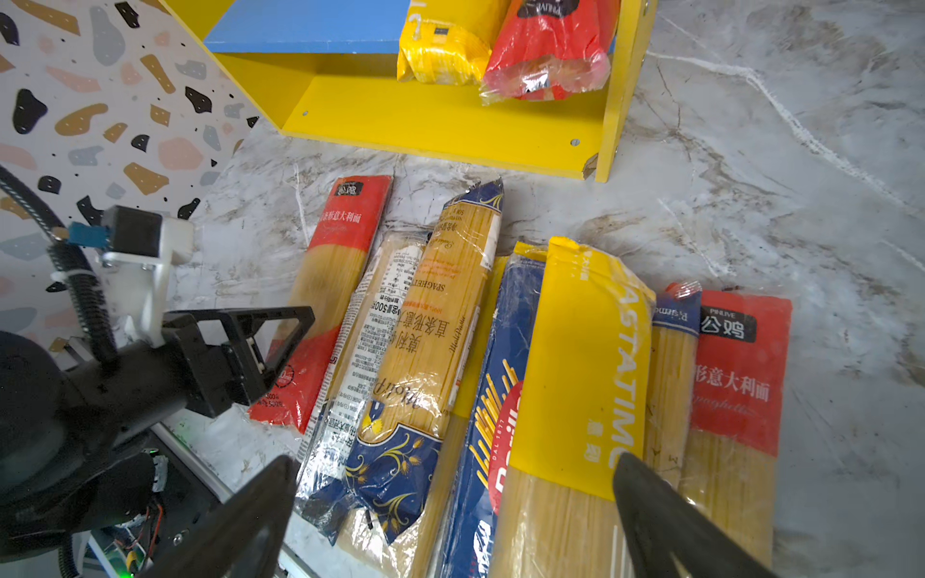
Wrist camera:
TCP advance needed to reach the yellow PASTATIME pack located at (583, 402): 0.088m
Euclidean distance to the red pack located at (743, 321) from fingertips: 0.252m
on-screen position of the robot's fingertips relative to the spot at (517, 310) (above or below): below
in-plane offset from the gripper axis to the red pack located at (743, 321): 0.210m right, 0.040m down
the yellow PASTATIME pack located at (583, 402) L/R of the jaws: right
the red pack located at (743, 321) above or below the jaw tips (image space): above
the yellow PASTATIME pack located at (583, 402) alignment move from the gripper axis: 0.082m right, 0.065m down
